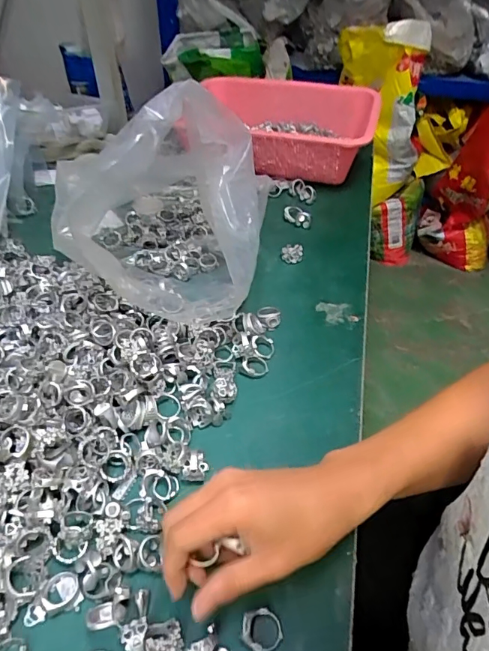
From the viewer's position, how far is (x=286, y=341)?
0.47m

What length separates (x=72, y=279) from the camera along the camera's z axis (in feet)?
1.56

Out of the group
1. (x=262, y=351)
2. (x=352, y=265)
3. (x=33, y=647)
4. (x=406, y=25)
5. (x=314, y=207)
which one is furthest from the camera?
(x=406, y=25)

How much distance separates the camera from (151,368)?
38.6 cm

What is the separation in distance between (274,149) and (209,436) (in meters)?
0.48

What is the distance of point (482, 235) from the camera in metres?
1.76

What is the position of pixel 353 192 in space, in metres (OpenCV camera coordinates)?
(0.162, -0.198, 0.690)

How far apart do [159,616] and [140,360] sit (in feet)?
0.61

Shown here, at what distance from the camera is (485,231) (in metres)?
1.77

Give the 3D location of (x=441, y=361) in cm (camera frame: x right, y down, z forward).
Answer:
(63.7, 11.7, 150.2)

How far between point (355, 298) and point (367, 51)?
1.25 m

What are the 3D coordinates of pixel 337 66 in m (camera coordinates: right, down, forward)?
(0.336, -0.940, 1.683)

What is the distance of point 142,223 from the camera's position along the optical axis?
601 mm

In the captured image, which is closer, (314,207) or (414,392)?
(314,207)

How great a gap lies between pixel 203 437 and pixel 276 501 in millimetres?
135

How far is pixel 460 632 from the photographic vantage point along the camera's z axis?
25.1 cm

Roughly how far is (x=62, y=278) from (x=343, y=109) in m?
0.62

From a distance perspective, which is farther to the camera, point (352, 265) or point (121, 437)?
point (352, 265)

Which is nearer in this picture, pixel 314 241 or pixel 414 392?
pixel 314 241

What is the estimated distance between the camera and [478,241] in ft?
5.78

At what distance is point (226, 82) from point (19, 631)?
77.2 cm

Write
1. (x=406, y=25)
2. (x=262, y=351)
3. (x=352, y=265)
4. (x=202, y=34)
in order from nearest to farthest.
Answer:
(x=262, y=351) < (x=352, y=265) < (x=406, y=25) < (x=202, y=34)

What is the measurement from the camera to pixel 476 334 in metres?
1.56
